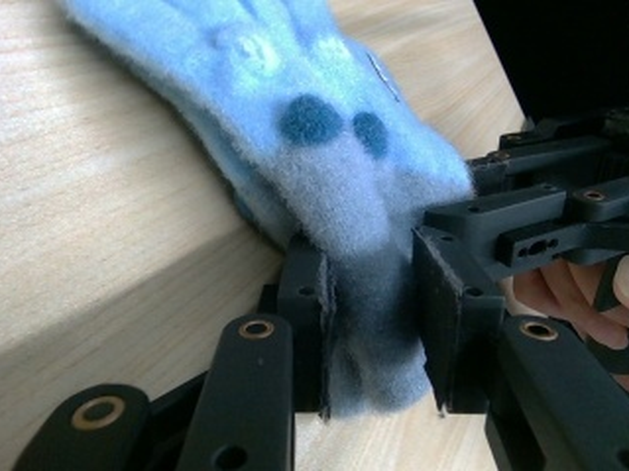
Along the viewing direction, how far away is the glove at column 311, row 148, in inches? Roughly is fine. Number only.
3

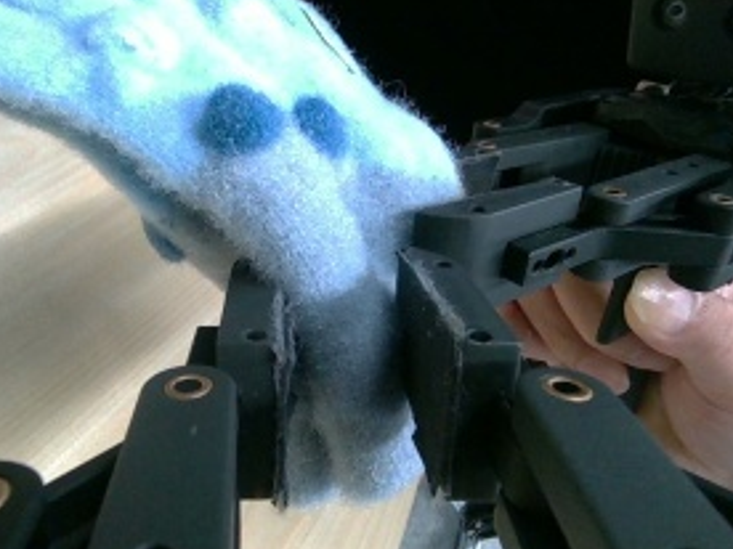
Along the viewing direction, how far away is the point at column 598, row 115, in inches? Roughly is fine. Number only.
7

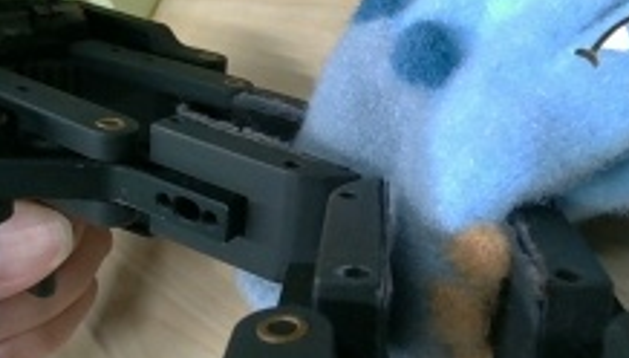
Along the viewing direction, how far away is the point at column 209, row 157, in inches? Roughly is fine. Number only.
4

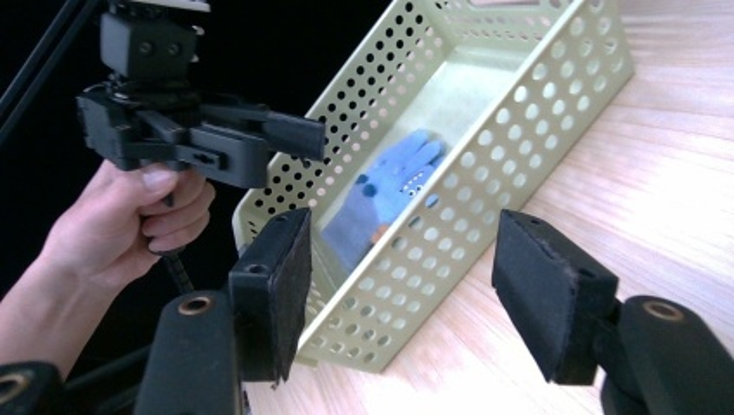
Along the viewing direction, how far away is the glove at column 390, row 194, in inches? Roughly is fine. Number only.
12

